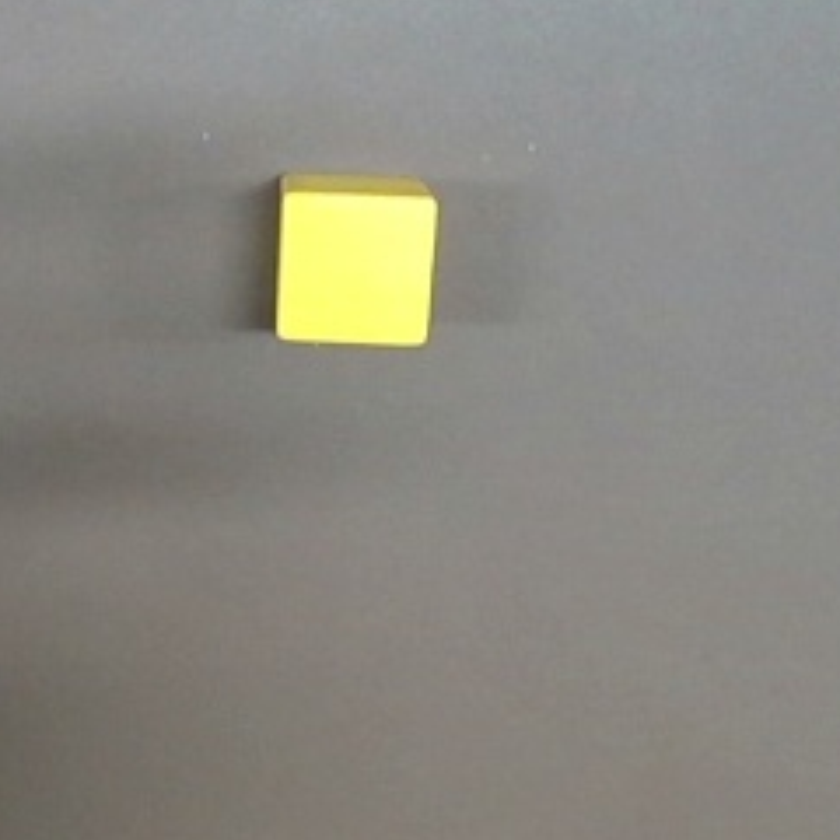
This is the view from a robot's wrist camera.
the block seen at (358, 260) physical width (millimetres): 55
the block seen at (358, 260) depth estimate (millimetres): 450
